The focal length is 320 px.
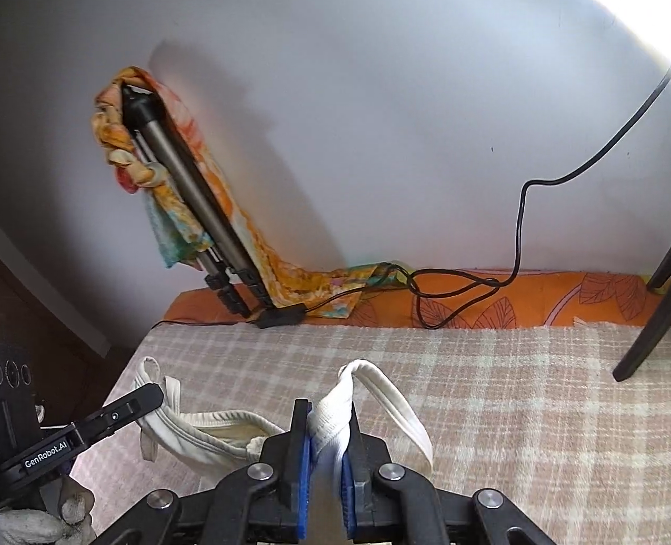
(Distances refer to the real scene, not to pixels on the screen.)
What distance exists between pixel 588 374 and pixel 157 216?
0.420m

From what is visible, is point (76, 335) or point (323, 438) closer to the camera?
point (323, 438)

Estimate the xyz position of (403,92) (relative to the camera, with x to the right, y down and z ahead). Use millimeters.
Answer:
(51, -136, 213)

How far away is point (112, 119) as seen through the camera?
22.7 centimetres

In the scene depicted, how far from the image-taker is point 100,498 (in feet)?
0.843

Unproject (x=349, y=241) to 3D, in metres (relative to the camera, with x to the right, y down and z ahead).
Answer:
(0.015, -0.034, 0.351)

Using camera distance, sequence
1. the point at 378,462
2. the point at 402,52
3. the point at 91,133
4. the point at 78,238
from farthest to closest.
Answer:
the point at 78,238 → the point at 91,133 → the point at 402,52 → the point at 378,462

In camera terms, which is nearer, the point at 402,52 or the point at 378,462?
the point at 378,462

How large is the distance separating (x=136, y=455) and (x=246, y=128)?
1.290 feet

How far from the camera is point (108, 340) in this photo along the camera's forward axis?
1295mm

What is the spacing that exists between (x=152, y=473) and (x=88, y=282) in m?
0.836

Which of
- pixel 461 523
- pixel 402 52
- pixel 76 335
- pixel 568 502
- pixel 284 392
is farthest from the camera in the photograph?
pixel 76 335

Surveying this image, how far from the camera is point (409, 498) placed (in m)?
0.060

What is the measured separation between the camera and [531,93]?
0.556 ft

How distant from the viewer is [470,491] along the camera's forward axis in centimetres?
16.7

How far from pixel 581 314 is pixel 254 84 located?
350 millimetres

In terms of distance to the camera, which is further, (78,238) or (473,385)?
(78,238)

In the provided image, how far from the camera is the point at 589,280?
9.94 inches

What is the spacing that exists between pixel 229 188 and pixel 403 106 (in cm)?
19.3

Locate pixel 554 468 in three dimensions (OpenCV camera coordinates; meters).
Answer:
(0.152, 0.123, 0.152)

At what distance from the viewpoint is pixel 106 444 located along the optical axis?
330 millimetres

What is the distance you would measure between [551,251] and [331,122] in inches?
8.80

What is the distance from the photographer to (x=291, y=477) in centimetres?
6.7
